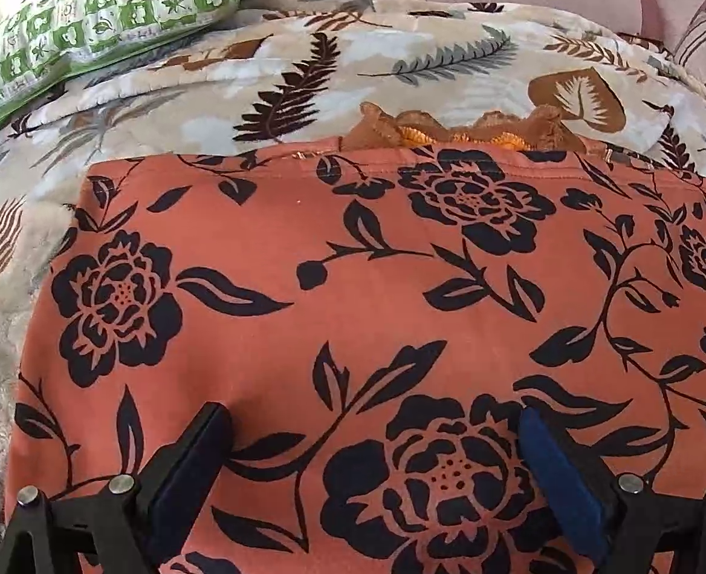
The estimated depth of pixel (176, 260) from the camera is 14.6 cm.
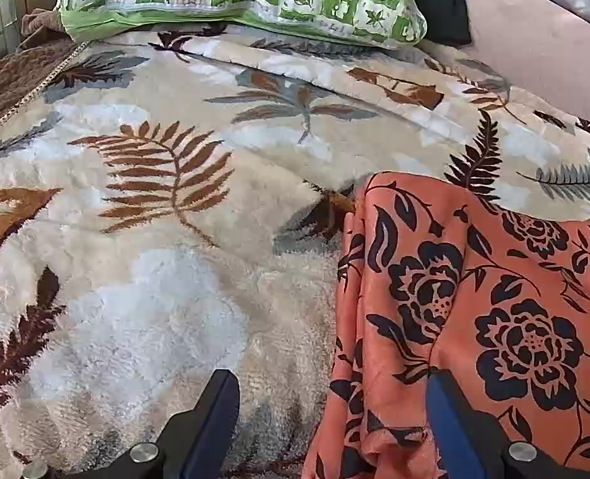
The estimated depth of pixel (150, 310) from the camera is 20.3 cm.
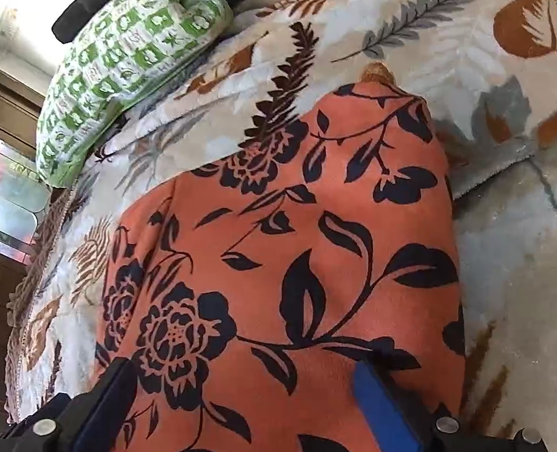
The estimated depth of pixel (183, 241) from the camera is 19.7 cm.
